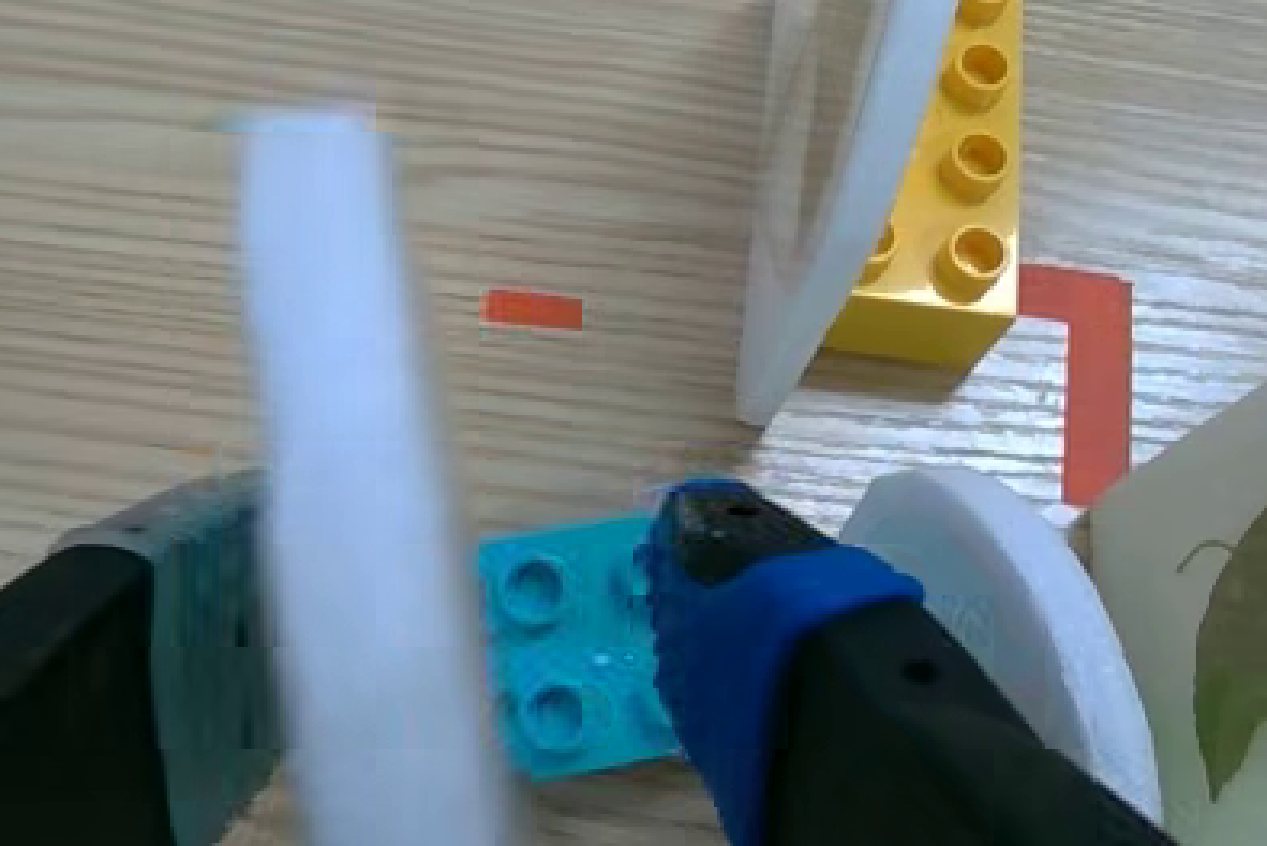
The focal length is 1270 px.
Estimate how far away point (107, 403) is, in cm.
20.3
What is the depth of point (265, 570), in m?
0.121
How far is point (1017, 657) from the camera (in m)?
0.105
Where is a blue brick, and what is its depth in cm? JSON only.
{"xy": [564, 590], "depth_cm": 16.8}
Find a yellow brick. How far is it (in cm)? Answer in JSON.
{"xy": [937, 297], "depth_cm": 18.8}
